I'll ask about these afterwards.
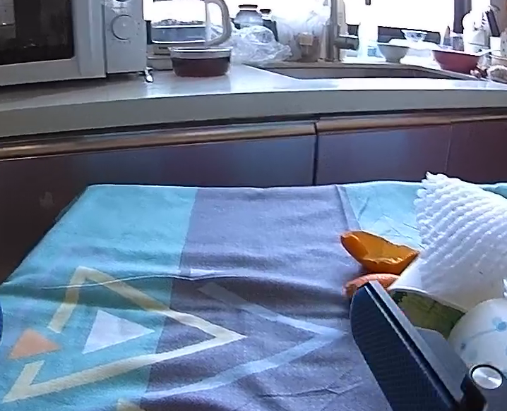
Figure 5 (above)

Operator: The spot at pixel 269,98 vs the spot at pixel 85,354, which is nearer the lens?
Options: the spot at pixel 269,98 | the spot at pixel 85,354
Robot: the spot at pixel 85,354
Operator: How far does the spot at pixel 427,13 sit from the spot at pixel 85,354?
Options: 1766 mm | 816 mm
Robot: 1766 mm
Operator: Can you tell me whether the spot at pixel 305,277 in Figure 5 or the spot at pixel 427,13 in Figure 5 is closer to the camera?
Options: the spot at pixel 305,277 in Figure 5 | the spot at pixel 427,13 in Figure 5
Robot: the spot at pixel 305,277 in Figure 5
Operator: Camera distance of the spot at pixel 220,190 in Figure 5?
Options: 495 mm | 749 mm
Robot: 495 mm
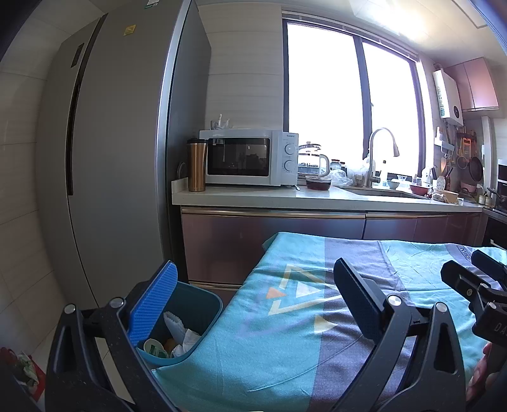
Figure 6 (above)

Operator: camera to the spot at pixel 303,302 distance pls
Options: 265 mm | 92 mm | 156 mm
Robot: 265 mm
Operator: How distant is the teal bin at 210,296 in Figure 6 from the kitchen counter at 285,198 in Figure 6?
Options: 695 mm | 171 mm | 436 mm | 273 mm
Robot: 436 mm
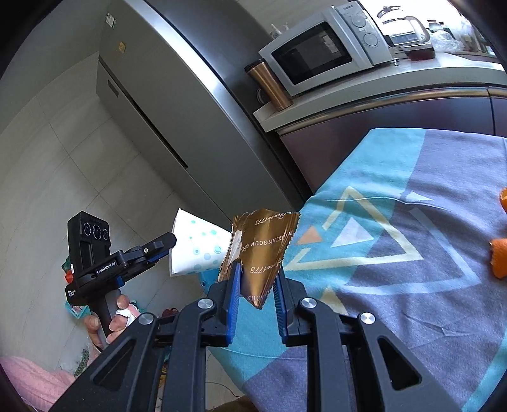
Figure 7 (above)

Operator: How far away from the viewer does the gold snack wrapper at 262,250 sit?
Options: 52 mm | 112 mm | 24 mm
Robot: 112 mm
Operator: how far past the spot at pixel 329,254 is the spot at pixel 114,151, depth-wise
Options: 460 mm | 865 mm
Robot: 865 mm
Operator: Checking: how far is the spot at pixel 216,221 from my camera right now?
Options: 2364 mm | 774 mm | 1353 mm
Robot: 1353 mm
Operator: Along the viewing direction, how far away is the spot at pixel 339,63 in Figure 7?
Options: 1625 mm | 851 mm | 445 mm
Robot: 445 mm
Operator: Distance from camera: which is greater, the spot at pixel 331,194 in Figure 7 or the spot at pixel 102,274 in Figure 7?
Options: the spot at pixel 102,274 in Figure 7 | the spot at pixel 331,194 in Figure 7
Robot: the spot at pixel 331,194 in Figure 7
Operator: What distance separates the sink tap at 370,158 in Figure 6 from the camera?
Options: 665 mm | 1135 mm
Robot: 1135 mm
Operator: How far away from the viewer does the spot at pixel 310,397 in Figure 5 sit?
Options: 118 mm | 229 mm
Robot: 229 mm
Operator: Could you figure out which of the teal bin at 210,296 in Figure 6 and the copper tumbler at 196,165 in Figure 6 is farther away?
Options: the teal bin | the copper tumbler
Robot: the copper tumbler
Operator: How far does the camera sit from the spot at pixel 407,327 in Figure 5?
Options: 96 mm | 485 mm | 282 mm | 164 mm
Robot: 96 mm
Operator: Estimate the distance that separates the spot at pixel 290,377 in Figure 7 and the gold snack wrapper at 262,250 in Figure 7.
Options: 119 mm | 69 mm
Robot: 119 mm
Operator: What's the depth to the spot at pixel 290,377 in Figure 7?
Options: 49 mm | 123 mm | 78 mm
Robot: 123 mm
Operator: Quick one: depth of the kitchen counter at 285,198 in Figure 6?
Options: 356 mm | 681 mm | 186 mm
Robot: 681 mm
